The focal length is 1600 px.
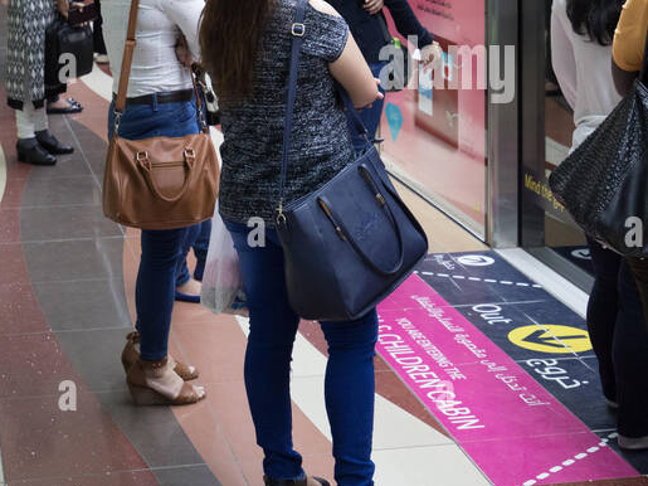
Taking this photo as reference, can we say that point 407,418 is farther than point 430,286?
No

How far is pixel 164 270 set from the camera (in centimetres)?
454

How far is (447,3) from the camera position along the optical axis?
7.05 metres

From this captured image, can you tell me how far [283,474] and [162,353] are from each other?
96 cm

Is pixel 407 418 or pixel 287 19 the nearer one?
pixel 287 19

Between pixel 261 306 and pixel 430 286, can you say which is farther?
pixel 430 286

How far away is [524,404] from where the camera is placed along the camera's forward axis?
15.1 feet

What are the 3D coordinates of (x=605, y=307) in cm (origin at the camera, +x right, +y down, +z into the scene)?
(76, 18, 432)

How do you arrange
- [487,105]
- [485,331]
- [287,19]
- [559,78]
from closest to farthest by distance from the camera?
[287,19]
[559,78]
[485,331]
[487,105]

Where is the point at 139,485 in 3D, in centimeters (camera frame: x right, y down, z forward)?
(-45, 60, 408)

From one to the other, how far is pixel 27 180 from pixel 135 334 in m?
3.26

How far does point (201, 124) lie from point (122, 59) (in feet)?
0.98

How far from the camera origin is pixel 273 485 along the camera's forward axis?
3.82 metres

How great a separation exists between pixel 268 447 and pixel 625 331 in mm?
969

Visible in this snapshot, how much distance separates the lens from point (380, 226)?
344 cm

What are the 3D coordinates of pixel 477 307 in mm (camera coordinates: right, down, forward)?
(538, 227, 5623)

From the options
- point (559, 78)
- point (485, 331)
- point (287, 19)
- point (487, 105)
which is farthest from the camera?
point (487, 105)

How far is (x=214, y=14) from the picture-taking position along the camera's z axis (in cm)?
346

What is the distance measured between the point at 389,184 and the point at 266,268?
33cm

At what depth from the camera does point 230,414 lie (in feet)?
15.1

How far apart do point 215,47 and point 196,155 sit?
951 millimetres

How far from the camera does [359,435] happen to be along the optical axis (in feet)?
11.9

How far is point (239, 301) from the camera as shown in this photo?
5.52 metres
